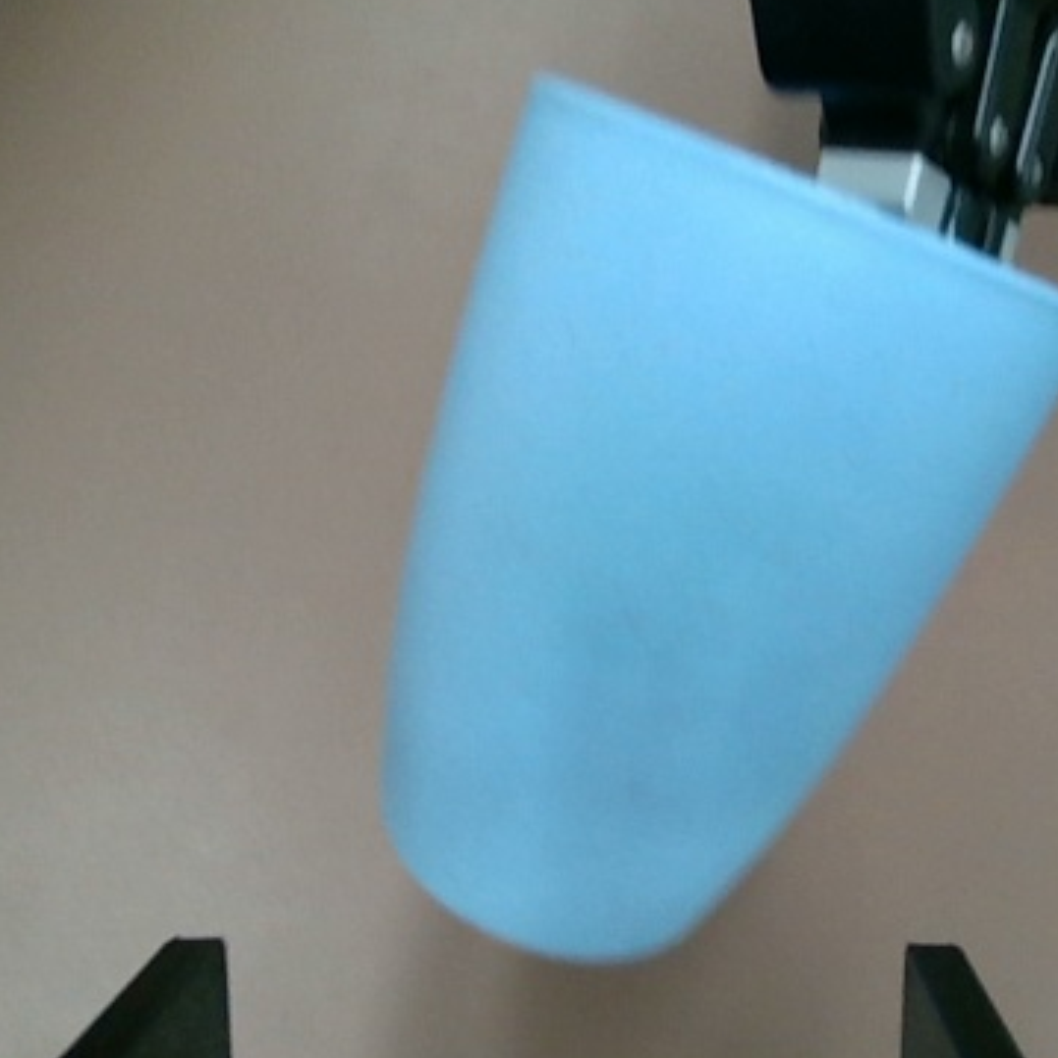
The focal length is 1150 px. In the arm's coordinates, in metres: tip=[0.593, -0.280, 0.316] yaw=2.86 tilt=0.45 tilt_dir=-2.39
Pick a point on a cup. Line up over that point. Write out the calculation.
Cup: pixel (696, 608)
Spot straight below the gripper: (527, 947)
Offset right in the image: about 0.019 m
Offset up in the image: about 0.051 m
Image right, in the arm's axes = (cos(yaw), sin(yaw)) = (cos(2.86), sin(2.86)) = (-0.961, 0.278)
Image up, in the arm's axes = (-sin(yaw), cos(yaw)) = (-0.278, -0.961)
Move = offset right * image right + offset up * image up = 0.019 * (-0.961, 0.278) + 0.051 * (-0.278, -0.961) = (-0.032, -0.044) m
Goal = tip + move = (0.593, -0.280) + (-0.032, -0.044) = (0.561, -0.324) m
Length of the move = sqrt((-0.032)^2 + (-0.044)^2) = 0.054 m
Already lined up (within 0.02 m)? 0.054 >= 0.02, so no
